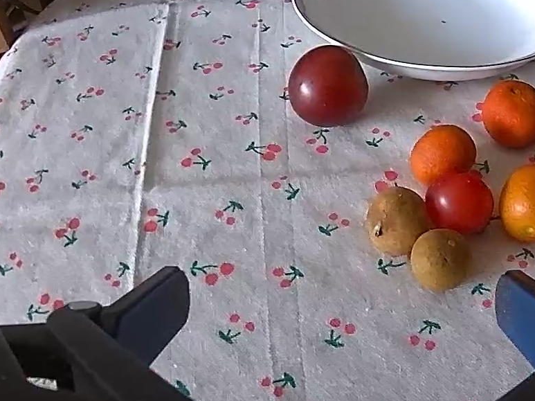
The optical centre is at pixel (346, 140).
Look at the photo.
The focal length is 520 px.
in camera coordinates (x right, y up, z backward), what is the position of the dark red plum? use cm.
(-0.7, 3.4, -25.5)
